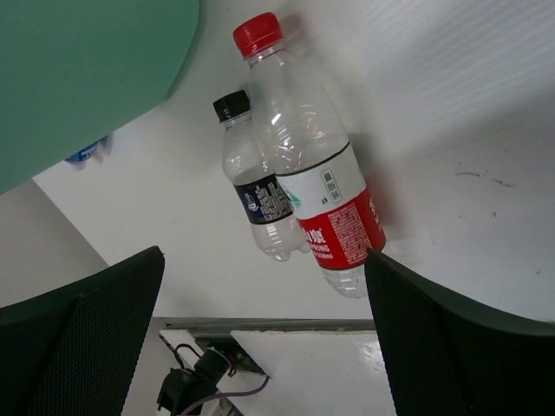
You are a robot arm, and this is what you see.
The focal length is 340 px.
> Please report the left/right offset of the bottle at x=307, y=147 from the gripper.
Right: 1.0 in.
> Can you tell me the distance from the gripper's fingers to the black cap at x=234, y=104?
6.5 in.
